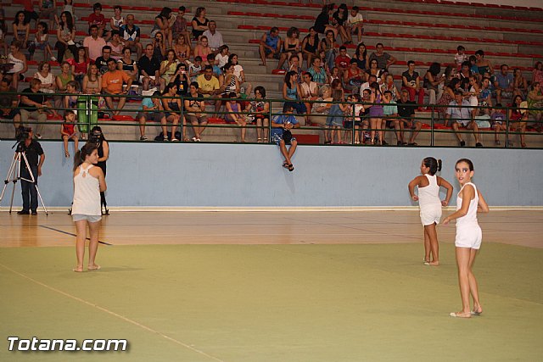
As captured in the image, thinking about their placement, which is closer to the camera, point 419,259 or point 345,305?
point 345,305

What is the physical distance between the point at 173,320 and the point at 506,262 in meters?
6.41

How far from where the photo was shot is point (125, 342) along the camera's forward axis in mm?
6637

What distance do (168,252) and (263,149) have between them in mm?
9744

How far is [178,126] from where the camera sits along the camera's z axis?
72.7 feet

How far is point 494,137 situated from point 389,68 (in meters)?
4.47

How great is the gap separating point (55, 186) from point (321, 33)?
11.3 meters

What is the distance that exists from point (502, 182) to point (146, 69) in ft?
35.5

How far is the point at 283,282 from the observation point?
9.99 m

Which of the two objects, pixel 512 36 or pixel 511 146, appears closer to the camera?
pixel 511 146

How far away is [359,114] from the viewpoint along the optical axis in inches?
941

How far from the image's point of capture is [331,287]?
962 centimetres

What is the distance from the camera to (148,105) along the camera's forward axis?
2227cm

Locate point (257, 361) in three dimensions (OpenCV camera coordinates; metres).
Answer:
(-0.10, 1.32, 6.13)

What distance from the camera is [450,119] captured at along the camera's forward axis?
25.0m

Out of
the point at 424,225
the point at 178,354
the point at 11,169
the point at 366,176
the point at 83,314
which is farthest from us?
the point at 366,176

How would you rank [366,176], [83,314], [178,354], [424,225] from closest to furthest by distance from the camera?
1. [178,354]
2. [83,314]
3. [424,225]
4. [366,176]

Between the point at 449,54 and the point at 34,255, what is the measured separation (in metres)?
20.7

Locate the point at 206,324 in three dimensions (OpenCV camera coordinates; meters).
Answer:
(-0.58, 1.27, 7.45)

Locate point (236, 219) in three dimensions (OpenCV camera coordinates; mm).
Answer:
(-805, 892, 19203)

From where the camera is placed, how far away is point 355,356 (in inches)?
249

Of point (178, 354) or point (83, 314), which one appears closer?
point (178, 354)

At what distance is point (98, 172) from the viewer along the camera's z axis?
1064 centimetres
